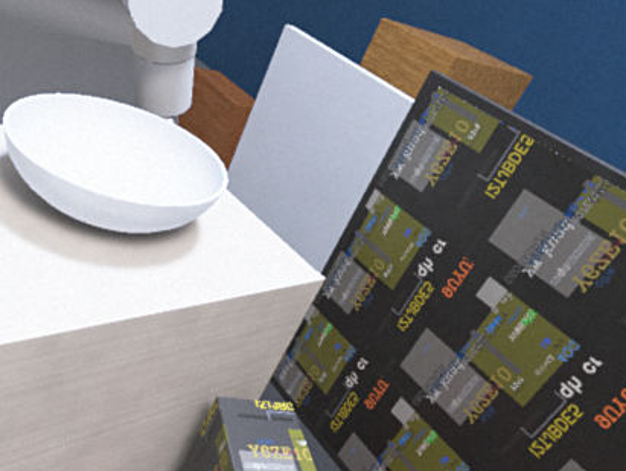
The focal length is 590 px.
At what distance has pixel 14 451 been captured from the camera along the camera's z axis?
354 millimetres

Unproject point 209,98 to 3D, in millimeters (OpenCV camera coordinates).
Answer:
(-486, -635, 2712)

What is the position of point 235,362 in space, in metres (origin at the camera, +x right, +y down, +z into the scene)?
(-0.066, 0.107, 0.489)

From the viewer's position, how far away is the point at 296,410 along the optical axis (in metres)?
0.652

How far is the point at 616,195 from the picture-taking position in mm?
442

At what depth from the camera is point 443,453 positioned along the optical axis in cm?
53.4

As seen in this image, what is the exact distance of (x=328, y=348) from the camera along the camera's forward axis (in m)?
0.617

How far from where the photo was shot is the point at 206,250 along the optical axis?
46.4 centimetres

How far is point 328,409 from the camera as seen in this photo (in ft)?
2.035

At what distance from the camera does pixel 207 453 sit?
0.471 metres
